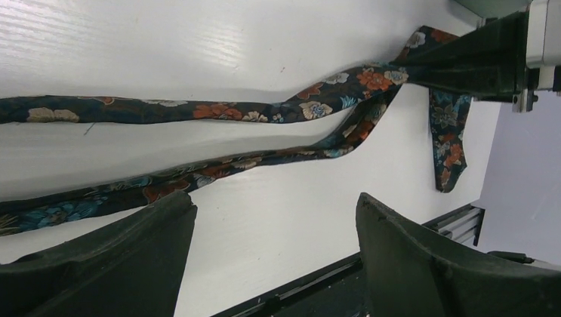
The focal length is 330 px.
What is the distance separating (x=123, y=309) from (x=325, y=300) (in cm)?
31.8

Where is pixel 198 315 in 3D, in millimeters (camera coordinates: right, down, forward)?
(-61, 117, 243)

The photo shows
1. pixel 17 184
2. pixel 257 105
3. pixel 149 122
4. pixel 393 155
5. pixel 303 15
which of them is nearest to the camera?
pixel 17 184

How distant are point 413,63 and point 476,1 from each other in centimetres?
18.4

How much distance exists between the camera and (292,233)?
0.30m

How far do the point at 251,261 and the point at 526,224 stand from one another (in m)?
0.71

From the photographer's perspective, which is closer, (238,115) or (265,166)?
(238,115)

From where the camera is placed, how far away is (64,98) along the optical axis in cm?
15.8

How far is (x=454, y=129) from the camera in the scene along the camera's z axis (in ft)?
1.55

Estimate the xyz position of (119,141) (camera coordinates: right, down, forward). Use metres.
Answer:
(-0.088, -0.009, 0.180)

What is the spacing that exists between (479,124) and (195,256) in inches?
23.73

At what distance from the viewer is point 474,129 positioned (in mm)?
605

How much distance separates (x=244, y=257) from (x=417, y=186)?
1.030 feet

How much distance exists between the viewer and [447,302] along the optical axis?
62 millimetres

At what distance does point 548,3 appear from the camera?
0.20 m

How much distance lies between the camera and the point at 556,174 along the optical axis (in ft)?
2.16

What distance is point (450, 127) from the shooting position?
46.6 cm

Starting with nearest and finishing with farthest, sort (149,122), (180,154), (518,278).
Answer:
(518,278) < (149,122) < (180,154)

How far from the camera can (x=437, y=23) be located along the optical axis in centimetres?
41.3

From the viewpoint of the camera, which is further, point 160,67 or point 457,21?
point 457,21

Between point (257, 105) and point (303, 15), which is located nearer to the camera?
point (257, 105)

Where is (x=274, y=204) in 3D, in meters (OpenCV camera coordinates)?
(-0.005, 0.038, 0.274)

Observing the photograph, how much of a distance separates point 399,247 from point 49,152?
6.40 inches
